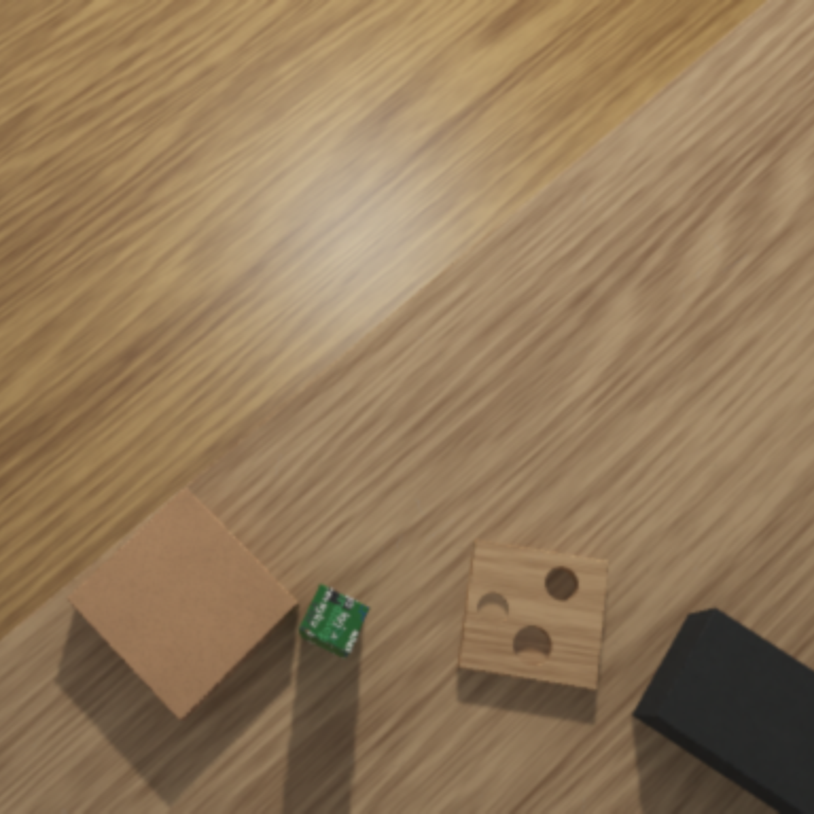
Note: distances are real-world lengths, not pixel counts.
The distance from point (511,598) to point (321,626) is 138 mm.
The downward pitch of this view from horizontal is 74°.
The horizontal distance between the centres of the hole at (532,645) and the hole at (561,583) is 42 mm.
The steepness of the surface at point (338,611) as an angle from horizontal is 0°.
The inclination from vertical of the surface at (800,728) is 90°.
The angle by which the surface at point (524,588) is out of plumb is 90°.
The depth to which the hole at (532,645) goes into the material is 8 mm.
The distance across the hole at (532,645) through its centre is 24 mm.
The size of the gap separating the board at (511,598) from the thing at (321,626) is 60 mm.
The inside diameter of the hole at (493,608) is 19 mm.
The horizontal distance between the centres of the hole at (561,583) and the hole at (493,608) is 45 mm.
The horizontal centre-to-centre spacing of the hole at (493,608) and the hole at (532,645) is 32 mm.
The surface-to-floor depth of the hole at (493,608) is 4 mm.
